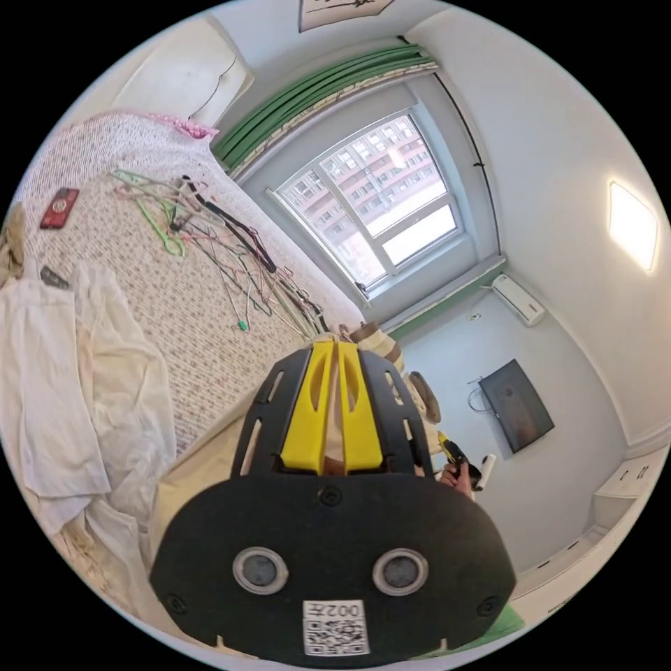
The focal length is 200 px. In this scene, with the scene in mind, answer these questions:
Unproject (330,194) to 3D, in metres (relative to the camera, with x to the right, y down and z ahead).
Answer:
(-0.090, -1.666, 1.861)

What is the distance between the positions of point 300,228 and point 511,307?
2.937m

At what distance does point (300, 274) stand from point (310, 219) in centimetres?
145.0

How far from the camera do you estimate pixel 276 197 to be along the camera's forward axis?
162.2 cm

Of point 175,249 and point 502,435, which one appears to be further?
point 502,435

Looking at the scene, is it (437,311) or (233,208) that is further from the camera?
(437,311)

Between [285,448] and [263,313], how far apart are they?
65.1 centimetres

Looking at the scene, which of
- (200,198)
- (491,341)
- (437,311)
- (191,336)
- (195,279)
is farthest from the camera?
(437,311)

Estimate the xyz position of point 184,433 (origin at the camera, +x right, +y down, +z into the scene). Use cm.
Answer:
(-26.8, 15.6, 26.3)

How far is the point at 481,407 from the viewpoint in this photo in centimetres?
192.8

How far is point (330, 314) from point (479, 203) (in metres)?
2.454

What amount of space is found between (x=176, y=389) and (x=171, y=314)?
170 millimetres

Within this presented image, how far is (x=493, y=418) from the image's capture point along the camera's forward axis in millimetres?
1778

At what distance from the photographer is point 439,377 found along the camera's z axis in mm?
2439

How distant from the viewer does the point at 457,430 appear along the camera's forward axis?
1.983m

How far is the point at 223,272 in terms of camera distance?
0.552m

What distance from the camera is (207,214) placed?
57.5cm

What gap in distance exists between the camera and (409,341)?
298.8 centimetres

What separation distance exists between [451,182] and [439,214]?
1.598 feet

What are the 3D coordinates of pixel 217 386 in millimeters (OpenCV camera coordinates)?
(-261, 93, 375)

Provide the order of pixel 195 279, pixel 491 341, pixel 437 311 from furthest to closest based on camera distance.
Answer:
pixel 437 311 > pixel 491 341 > pixel 195 279

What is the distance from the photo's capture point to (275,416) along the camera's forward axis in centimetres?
7.5

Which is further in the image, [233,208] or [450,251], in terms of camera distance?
[450,251]
